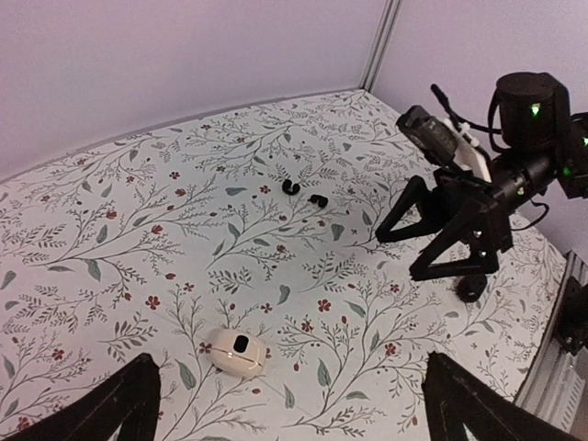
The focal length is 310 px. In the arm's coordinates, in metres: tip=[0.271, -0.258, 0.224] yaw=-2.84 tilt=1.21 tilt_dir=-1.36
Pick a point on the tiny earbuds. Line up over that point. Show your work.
Tiny earbuds: pixel (291, 188)
Going straight down, the gripper lands at: (243, 425)
Gap right in the picture ≈ 0.046 m
Gap up in the picture ≈ 0.329 m
Picture right, in the arm's axes = (cos(yaw), sin(yaw)) = (cos(-2.84), sin(-2.84)) = (-0.955, -0.297)
Picture up, in the arm's axes = (-sin(yaw), cos(yaw)) = (0.297, -0.955)
Move = gap right · picture right + gap up · picture up = 0.046 · (-0.955, -0.297) + 0.329 · (0.297, -0.955) = (0.054, -0.328) m
New position = tip + move = (0.271, -0.258) + (0.054, -0.328) = (0.325, -0.586) m
Length of the move = √(0.054² + (-0.328)²) = 0.332 m
Already lined up (within 0.02 m)? 0.332 ≥ 0.02, so no
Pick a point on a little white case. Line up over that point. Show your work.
Little white case: pixel (237, 351)
Going straight down, the gripper lands at: (243, 425)
Gap right in the picture ≈ -0.012 m
Gap up in the picture ≈ 0.071 m
Picture right, in the arm's axes = (cos(yaw), sin(yaw)) = (cos(-2.84), sin(-2.84)) = (-0.955, -0.297)
Picture up, in the arm's axes = (-sin(yaw), cos(yaw)) = (0.297, -0.955)
Move = gap right · picture right + gap up · picture up = -0.012 · (-0.955, -0.297) + 0.071 · (0.297, -0.955) = (0.033, -0.064) m
New position = tip + move = (0.271, -0.258) + (0.033, -0.064) = (0.304, -0.322) m
Length of the move = √(0.033² + (-0.064)²) = 0.072 m
Already lined up (within 0.02 m)? 0.072 ≥ 0.02, so no
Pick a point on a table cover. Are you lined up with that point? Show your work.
Table cover: pixel (139, 231)
Going straight down, the gripper lands at: (243, 425)
Gap right in the picture ≈ -0.156 m
Gap up in the picture ≈ 0.218 m
Picture right, in the arm's axes = (cos(yaw), sin(yaw)) = (cos(-2.84), sin(-2.84)) = (-0.955, -0.297)
Picture up, in the arm's axes = (-sin(yaw), cos(yaw)) = (0.297, -0.955)
Move = gap right · picture right + gap up · picture up = -0.156 · (-0.955, -0.297) + 0.218 · (0.297, -0.955) = (0.214, -0.162) m
New position = tip + move = (0.271, -0.258) + (0.214, -0.162) = (0.485, -0.420) m
Length of the move = √(0.214² + (-0.162)²) = 0.268 m
Lined up (within 0.02 m)? 0.268 ≥ 0.02, so no
